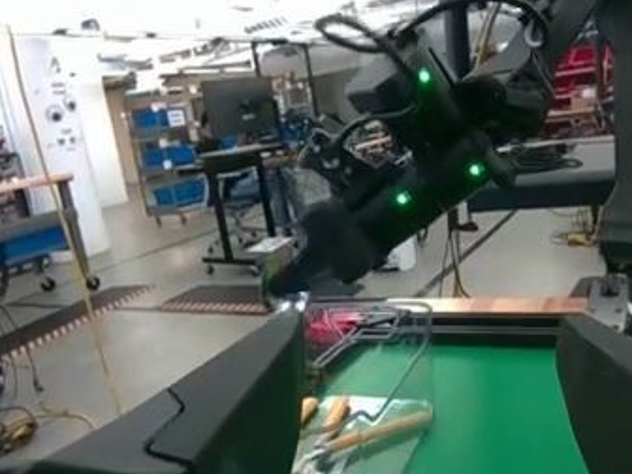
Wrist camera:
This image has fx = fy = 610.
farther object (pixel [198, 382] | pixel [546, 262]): Pixel [546, 262]
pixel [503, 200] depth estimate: 1.10 meters
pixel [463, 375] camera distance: 0.67 meters
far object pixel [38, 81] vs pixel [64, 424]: Pixel [38, 81]
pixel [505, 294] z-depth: 3.31 meters
